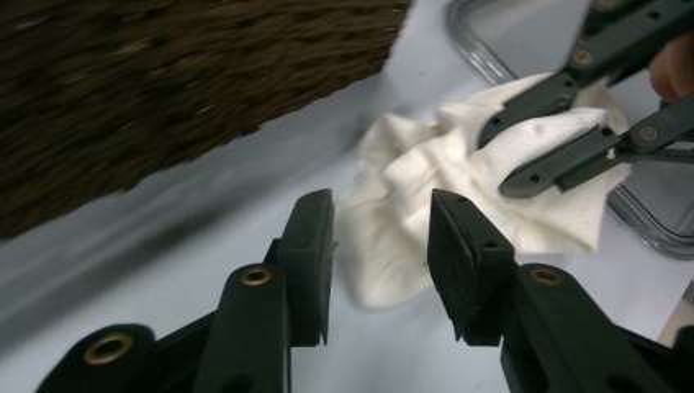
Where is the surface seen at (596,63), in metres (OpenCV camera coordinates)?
(0.088, -0.047, 0.125)

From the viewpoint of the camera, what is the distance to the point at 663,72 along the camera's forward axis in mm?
131

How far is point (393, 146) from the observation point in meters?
0.151

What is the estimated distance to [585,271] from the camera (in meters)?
0.172

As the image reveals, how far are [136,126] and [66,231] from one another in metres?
0.047

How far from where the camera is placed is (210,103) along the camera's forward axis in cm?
12.6

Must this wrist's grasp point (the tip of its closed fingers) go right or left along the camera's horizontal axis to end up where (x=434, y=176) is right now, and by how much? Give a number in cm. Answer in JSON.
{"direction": "right", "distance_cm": 2.0}

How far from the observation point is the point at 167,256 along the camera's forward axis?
0.422 feet

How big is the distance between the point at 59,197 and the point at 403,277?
119mm

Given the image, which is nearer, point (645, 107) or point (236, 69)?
point (236, 69)

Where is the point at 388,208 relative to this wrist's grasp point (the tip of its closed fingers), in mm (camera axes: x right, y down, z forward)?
(5, -3, 16)

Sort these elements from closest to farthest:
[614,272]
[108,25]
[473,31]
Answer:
1. [108,25]
2. [614,272]
3. [473,31]

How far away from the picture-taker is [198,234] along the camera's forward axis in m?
0.134

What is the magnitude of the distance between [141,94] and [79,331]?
79mm

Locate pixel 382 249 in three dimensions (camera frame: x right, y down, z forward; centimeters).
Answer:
(1.3, 2.0, 13.0)

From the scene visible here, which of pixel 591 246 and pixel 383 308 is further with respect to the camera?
pixel 383 308

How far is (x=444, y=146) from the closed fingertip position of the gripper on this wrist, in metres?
0.034

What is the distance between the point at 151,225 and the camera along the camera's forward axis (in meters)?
0.131

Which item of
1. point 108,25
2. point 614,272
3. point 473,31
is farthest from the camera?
point 473,31

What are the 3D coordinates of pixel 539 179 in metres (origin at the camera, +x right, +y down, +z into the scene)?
(0.062, -0.006, 0.115)

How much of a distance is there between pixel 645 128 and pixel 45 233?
8.07 inches

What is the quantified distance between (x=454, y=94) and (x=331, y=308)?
135 millimetres

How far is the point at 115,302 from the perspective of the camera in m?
0.119

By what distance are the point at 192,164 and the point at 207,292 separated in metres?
0.052

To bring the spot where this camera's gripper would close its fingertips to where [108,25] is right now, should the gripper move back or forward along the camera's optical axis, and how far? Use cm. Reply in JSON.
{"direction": "back", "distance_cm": 3.4}

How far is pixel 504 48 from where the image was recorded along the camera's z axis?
0.225m

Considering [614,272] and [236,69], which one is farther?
[614,272]
